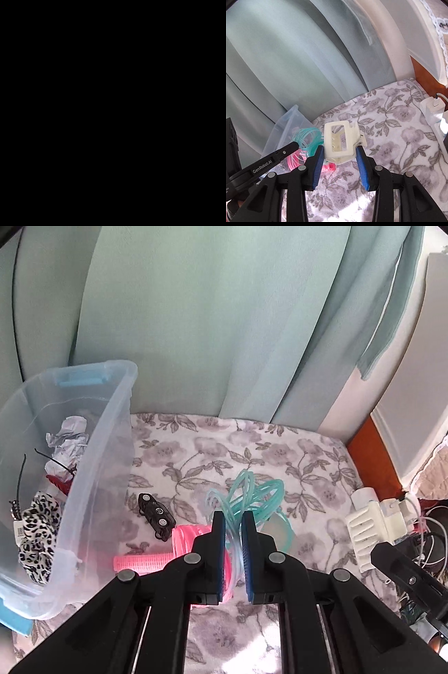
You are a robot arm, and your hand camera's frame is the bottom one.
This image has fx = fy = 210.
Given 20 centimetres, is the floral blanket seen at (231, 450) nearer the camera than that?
No
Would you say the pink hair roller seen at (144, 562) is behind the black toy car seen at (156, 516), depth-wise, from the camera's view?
No
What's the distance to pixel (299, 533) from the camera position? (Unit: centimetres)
29.0 centimetres
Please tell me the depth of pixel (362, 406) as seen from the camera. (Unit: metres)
0.409 metres
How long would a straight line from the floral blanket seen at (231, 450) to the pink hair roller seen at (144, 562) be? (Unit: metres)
0.246 metres
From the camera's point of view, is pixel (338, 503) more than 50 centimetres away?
No
